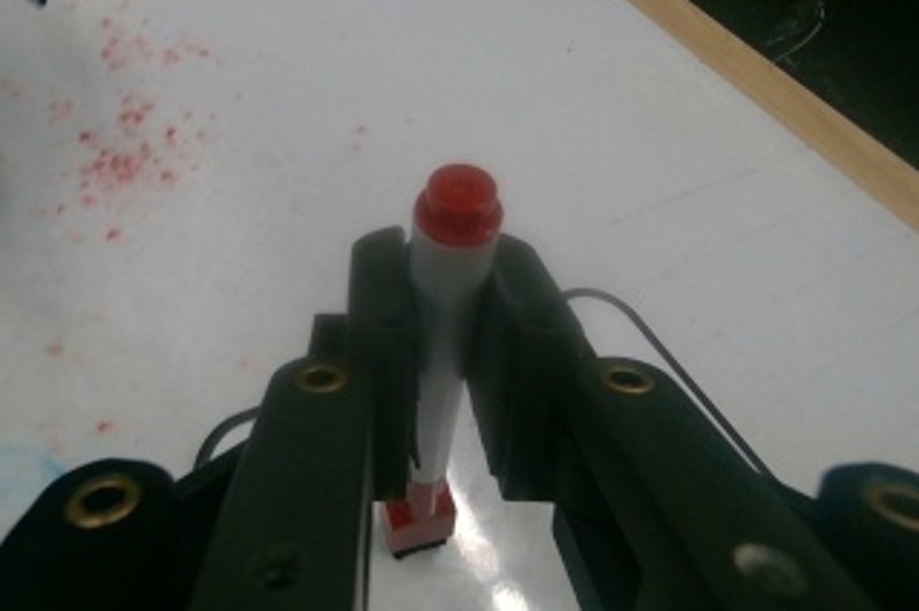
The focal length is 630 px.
The red cap — how wide is it in reality?
Answer: 0.4in
Quick one: depth of the white marker?
A) 3.8in
B) 6.8in
C) 2.2in
D) 12.0in
Answer: A
From this vantage point, how far off is the red cap?
A) 3.3in
B) 6.7in
Answer: A
